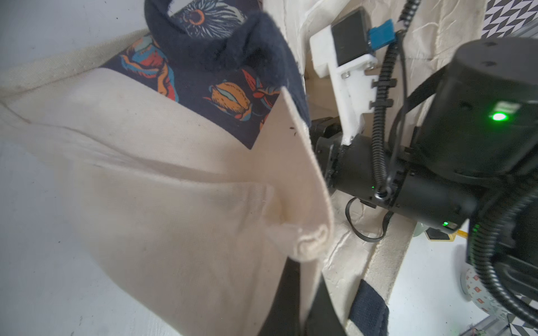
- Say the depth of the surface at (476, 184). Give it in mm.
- 118 millimeters.
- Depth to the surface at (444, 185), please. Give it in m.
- 0.130 meters.
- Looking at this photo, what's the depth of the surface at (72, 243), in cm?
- 16.9 centimeters.
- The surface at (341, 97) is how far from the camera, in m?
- 0.156 meters.
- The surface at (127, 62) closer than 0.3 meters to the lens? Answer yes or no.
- Yes.
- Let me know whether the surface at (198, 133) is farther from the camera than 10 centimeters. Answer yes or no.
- Yes.
